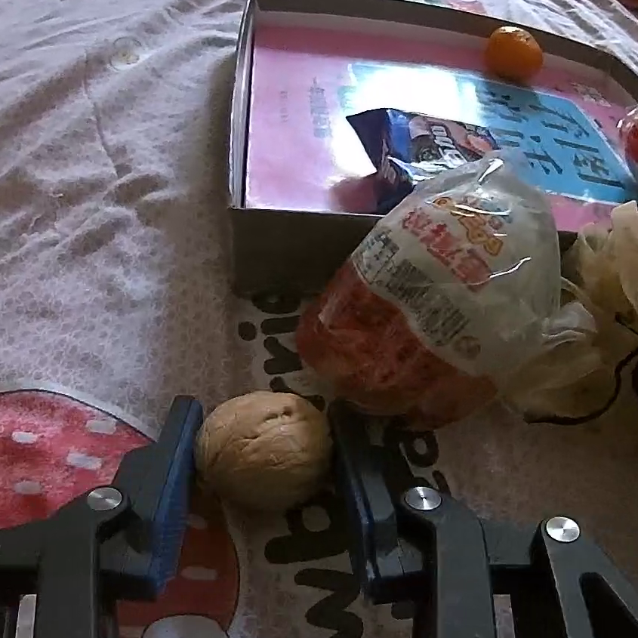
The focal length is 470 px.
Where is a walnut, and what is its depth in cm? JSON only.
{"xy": [263, 457], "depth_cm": 9.5}
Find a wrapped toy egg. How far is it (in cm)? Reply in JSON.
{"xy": [442, 308], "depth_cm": 9.2}
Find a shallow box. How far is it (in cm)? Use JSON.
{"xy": [268, 243], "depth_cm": 13.8}
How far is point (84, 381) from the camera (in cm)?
13.0
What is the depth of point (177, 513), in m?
0.085
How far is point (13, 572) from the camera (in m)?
0.060
